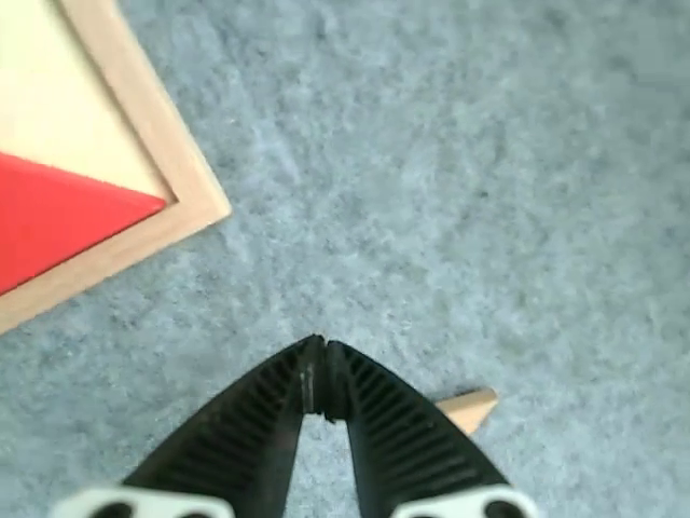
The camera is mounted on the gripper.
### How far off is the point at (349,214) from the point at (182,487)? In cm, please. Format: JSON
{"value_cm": 9.4}

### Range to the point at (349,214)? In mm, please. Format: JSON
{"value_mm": 151}

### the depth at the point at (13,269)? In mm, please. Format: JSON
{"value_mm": 136}

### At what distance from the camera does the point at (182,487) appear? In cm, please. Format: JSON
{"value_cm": 7.6}

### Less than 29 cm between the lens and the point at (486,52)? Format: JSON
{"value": true}

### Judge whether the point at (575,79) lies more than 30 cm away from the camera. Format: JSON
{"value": false}

